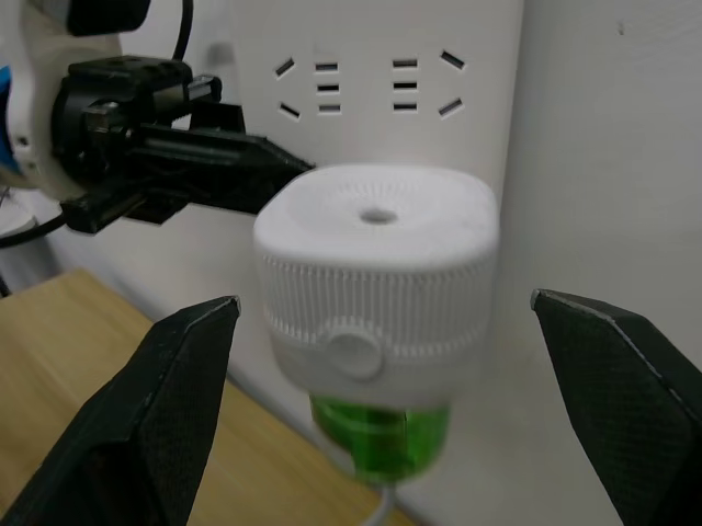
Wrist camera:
How far back from the lens is the mosquito repellent heater @ (x=377, y=279)?
Answer: 0.086 m.
How far is the surface at (x=161, y=342) from me, looking through this camera?
Answer: 0.074 m.
Say which is more distant from the camera: the surface at (x=591, y=453) or the surface at (x=669, y=19).
Answer: The surface at (x=669, y=19).
If you measured straight from the mosquito repellent heater @ (x=377, y=279) to the surface at (x=161, y=342) with a ruler, what would you get?
Answer: 0.042 m.
